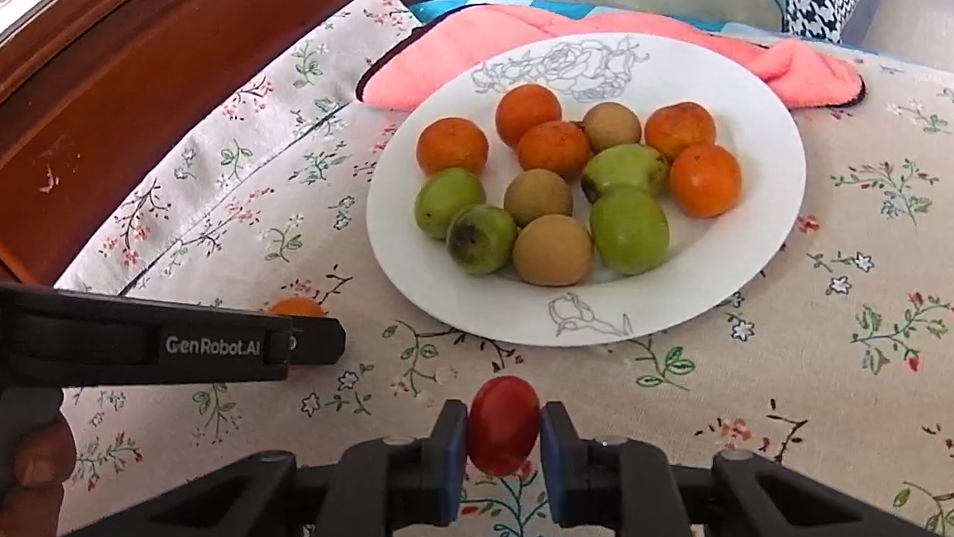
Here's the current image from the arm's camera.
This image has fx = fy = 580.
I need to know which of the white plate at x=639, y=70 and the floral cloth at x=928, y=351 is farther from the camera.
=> the white plate
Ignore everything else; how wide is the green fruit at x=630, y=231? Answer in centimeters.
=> 2.8 cm
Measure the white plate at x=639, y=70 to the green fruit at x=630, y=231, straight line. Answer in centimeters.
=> 13.3 cm
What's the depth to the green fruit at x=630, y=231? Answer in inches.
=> 8.1 in
